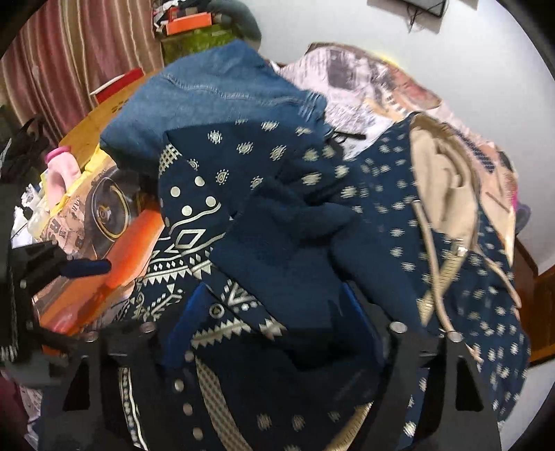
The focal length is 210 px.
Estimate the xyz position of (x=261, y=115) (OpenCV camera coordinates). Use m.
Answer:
(-0.010, -0.113, 0.189)

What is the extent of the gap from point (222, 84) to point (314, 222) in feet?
0.713

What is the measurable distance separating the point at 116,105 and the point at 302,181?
0.729 meters

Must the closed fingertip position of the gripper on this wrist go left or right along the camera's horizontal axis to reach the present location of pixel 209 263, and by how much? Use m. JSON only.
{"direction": "left", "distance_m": 0.044}

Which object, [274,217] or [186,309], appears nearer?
[186,309]

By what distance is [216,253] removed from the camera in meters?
0.144

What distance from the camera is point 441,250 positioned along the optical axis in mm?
152

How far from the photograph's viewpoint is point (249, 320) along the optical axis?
0.132m

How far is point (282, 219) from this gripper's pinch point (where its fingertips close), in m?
0.047

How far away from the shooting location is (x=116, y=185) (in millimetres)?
267

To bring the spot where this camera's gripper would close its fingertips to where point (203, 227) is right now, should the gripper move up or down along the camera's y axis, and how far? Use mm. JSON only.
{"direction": "up", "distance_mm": 38}

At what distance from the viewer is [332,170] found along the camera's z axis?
144mm

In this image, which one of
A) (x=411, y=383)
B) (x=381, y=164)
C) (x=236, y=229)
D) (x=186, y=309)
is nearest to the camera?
(x=411, y=383)

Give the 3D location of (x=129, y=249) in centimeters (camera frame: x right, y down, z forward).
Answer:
(-19.2, 2.6, 24.2)

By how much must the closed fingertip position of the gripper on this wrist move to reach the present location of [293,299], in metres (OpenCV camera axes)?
(0.014, 0.011, 0.011)

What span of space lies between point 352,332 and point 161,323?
0.086m

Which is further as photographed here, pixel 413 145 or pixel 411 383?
pixel 413 145

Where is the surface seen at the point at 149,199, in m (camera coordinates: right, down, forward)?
(-0.185, -0.047, 0.286)

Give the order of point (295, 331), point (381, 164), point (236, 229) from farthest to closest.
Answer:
1. point (381, 164)
2. point (236, 229)
3. point (295, 331)

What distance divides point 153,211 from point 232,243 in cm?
18.7

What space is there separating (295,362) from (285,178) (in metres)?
0.122

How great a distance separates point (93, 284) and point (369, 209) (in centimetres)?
35.6

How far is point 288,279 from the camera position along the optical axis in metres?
0.147

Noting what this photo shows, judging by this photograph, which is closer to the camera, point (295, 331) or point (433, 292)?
point (295, 331)

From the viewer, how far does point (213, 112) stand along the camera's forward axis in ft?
0.584

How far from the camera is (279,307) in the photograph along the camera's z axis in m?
0.136

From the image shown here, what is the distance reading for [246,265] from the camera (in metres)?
0.144
